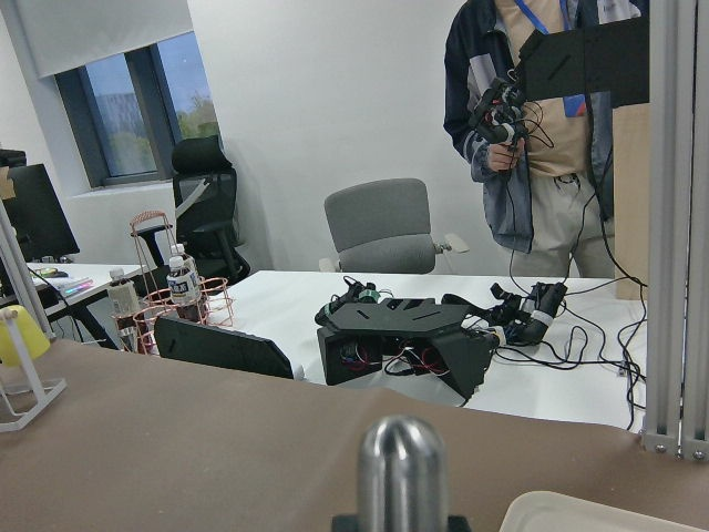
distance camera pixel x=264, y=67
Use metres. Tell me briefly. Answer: Somewhere near 2.84 m.
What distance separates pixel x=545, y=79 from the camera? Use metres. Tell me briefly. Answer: Somewhere near 1.02 m.
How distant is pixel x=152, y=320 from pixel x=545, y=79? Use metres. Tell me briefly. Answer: About 0.98 m.
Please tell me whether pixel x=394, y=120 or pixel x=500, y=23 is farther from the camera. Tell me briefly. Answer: That's pixel x=394, y=120.
